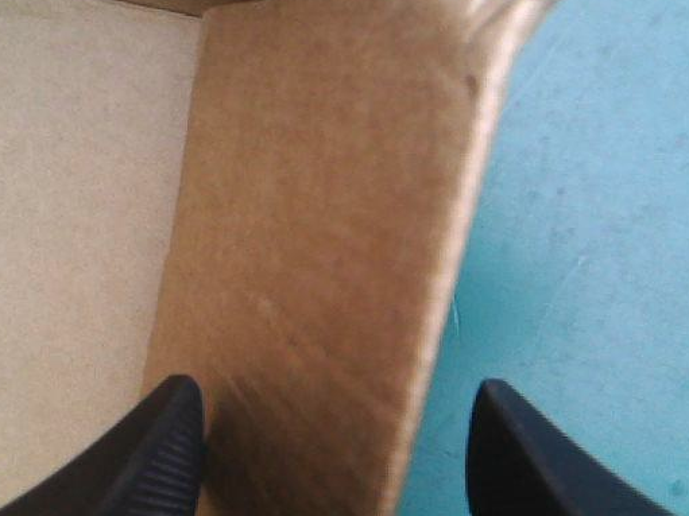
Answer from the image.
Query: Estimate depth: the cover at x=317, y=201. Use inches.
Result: About 4.2 in
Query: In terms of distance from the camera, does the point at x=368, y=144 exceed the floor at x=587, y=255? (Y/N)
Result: N
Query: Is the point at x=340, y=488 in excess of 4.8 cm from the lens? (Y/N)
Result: Y
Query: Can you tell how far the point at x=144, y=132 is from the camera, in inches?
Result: About 7.1 in
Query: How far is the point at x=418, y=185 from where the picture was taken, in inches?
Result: About 3.4 in
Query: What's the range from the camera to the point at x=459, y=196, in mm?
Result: About 82 mm
